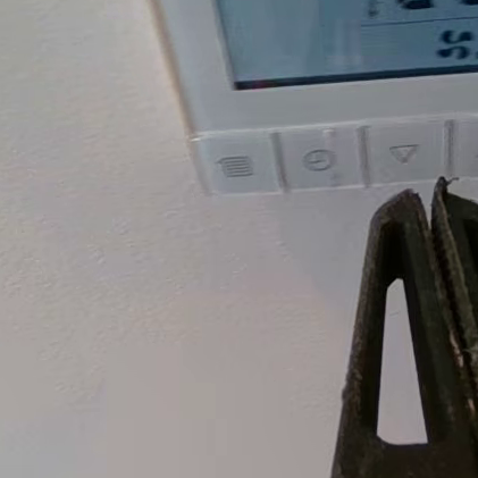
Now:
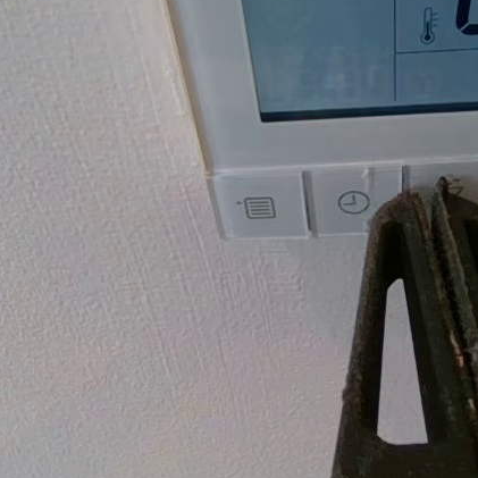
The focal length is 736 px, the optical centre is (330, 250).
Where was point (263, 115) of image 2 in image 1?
[237, 83]
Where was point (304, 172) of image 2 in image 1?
[274, 133]
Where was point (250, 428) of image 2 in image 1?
[244, 376]
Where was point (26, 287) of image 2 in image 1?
[38, 246]
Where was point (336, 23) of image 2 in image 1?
[294, 1]
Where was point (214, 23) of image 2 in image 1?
[189, 3]
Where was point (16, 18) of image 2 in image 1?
[23, 4]
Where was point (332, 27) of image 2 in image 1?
[290, 5]
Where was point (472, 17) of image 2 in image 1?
out of view
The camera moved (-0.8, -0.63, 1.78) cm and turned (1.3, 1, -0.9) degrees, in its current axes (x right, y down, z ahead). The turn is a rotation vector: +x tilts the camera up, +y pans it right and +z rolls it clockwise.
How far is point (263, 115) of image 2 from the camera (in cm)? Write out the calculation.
Same point in image 1: (237, 83)
Lens distortion: small
Without the rotation = (237, 83) rotated by (-1.3, -1, 0.9) degrees = (227, 99)
Disparity in x = 227 - 263 = -36 px
Pixels from centre = 227 - 330 = -103 px
Depth = (focal length * move right - pixels from centre * move ahead) / disparity = (736 * (-0.8) - (-103) * 1.78) / (-36) = (-588.8 - (-183.34)) / (-36) = -405.46 / (-36) = 11.3 cm
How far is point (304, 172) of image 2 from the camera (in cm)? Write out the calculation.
Same point in image 1: (274, 133)
Lens distortion: small
Without the rotation = (274, 133) rotated by (-1.3, -1, 0.9) degrees = (263, 149)
Disparity in x = 263 - 304 = -41 px
Pixels from centre = 263 - 330 = -67 px
Depth = (focal length * move right - pixels from centre * move ahead) / disparity = (736 * (-0.8) - (-67) * 1.78) / (-41) = (-588.8 - (-119.26)) / (-41) = -469.54 / (-41) = 11.5 cm
